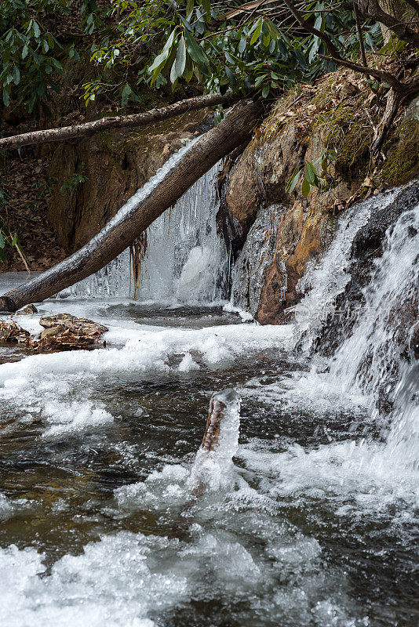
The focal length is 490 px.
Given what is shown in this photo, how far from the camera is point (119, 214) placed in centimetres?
577

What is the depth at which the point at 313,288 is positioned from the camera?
412cm

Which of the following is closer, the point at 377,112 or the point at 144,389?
the point at 144,389

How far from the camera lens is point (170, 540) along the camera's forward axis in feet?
4.50

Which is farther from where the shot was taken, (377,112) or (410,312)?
(377,112)

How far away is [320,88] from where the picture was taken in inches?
193

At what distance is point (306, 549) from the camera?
4.39 feet

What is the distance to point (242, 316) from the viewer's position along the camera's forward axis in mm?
5422

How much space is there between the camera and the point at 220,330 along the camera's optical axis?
169 inches

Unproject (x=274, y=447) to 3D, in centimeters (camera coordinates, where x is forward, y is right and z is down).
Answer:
(196, 26, 54)

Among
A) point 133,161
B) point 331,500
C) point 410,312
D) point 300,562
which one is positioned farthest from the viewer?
point 133,161

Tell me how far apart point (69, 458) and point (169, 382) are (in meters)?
1.07

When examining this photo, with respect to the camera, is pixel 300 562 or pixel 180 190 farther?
pixel 180 190

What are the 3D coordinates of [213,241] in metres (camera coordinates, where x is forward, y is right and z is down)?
(6.74, 0.06, -1.00)

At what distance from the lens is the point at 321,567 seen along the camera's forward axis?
1264 mm

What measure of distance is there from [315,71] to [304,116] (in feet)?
3.51

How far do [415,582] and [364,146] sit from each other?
3.55 meters

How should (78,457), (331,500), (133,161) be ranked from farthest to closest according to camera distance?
1. (133,161)
2. (78,457)
3. (331,500)

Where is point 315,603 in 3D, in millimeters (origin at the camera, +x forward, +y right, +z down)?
(1143, 247, 681)

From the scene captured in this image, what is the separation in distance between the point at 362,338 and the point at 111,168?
20.1 feet

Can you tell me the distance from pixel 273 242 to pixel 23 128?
5979 mm

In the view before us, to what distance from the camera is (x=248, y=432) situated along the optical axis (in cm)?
210

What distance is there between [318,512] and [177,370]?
5.67ft
